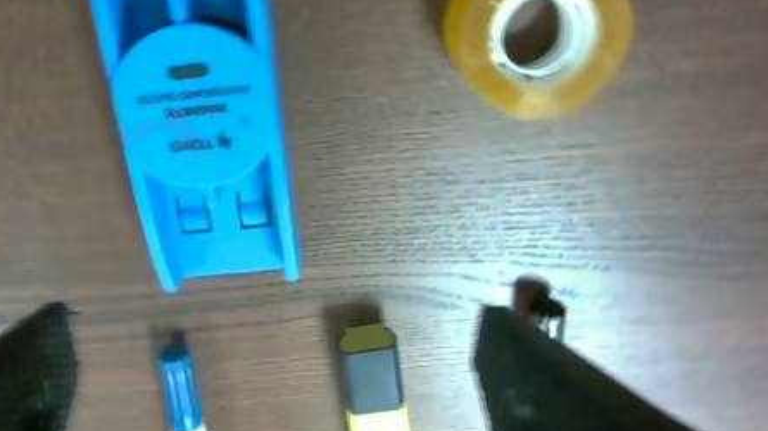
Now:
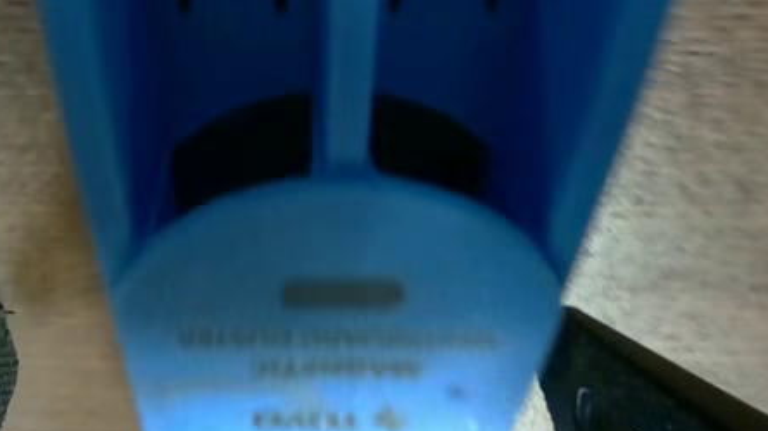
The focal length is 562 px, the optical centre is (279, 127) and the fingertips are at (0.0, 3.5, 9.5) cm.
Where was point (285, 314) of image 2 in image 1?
[170, 83]
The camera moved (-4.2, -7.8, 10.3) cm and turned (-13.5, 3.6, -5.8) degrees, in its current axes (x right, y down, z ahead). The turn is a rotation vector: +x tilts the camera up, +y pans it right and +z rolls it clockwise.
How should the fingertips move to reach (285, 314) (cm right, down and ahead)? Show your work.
Match in image 1: (170, 83)
Lens distortion: small
With the camera's turn undone = (170, 83) rotated by (13.5, -3.6, 5.8) degrees = (139, -71)
Disparity in y = -71 − 314 = -385 px
Pixels from centre = -71 − 127 = -198 px
Depth = (focal length × move down − pixels from centre × move ahead) / disparity = (562 × (-7.8) − (-198) × 10.3) / (-385) = (-4383.6 − (-2039.4)) / (-385) = -2344.2 / (-385) = 6.1 cm
Right of the camera = (x − centre x) × depth / focal length = (285 − 279) × 6.1 / 562 = 0.1 cm
Down from the camera = (y − centre y) × depth / focal length = (314 − 127) × 6.1 / 562 = 2.0 cm
From the fingertips = (right, down, depth) − fingertips = (0.1, 2.0, 6.1) − (0.0, 3.5, 9.5) = (0.1, -1.5, -3.4) cm
Between the fingers? no
